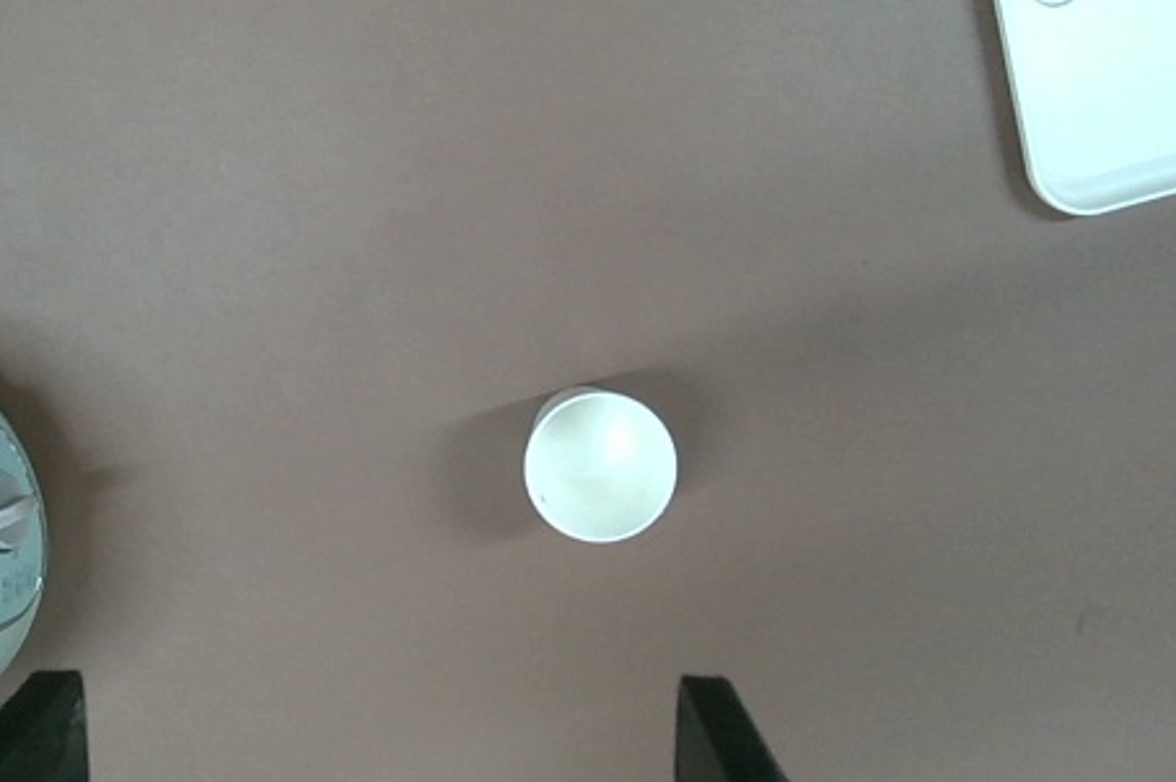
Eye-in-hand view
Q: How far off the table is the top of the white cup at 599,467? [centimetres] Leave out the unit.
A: 7.8
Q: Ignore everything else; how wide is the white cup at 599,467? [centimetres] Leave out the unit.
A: 7.6
